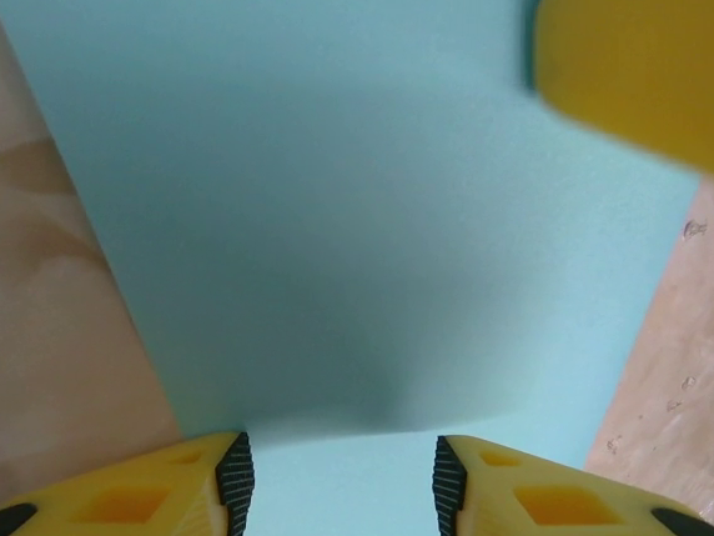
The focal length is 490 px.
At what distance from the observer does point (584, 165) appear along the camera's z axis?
0.122 meters

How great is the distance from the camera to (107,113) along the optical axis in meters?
0.065

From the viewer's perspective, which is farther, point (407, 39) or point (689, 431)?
point (689, 431)

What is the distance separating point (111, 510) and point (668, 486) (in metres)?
0.238

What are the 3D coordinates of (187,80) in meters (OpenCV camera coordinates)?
(-0.024, -0.027, 0.069)

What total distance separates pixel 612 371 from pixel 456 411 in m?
0.069

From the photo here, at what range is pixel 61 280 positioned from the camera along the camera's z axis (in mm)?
68

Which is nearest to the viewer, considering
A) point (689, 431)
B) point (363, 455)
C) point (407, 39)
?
point (407, 39)

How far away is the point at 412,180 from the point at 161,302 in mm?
51

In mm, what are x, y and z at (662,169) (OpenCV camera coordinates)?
(86, -28, 141)

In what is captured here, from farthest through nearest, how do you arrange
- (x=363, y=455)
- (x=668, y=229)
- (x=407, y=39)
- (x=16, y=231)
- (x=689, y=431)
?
(x=689, y=431), (x=668, y=229), (x=363, y=455), (x=407, y=39), (x=16, y=231)

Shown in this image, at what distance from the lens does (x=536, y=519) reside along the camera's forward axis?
7.2 centimetres

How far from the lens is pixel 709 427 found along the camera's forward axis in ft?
0.735

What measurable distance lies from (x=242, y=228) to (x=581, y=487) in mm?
64

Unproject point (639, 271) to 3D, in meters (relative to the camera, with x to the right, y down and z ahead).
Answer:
(0.086, 0.001, 0.151)

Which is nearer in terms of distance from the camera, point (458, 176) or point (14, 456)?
point (14, 456)

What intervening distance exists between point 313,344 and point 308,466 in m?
0.028

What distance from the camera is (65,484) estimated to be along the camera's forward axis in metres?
0.067

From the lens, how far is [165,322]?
0.255 feet

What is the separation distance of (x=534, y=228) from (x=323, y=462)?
0.073m

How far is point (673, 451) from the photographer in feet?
0.691

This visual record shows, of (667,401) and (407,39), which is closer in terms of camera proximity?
(407,39)

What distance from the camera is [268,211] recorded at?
0.082 m
